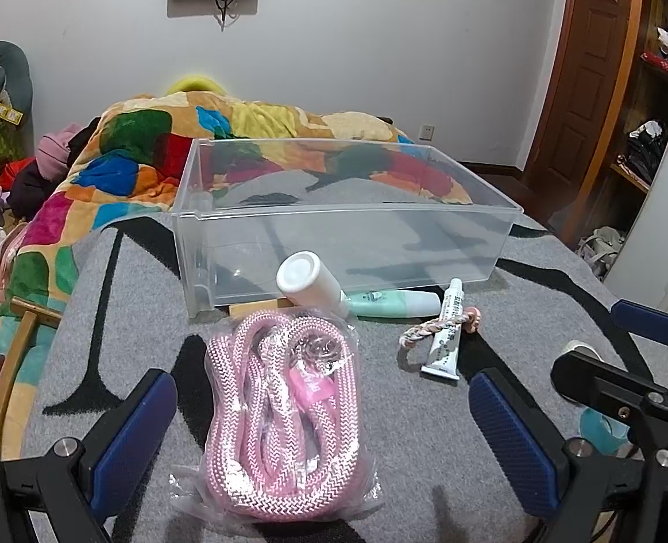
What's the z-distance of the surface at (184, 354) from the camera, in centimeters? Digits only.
19.3
